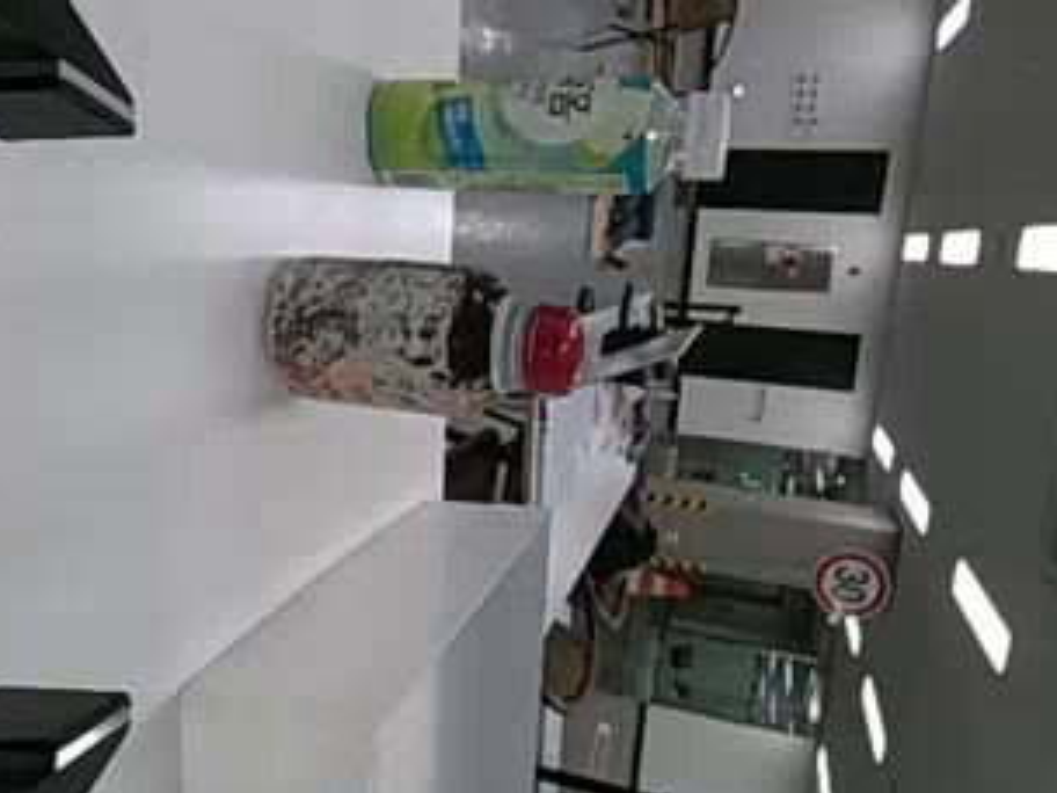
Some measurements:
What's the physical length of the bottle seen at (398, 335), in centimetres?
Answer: Around 13.2cm.
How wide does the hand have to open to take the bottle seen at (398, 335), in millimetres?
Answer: Around 60mm.
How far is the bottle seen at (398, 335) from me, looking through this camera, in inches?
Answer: Around 11.7in.
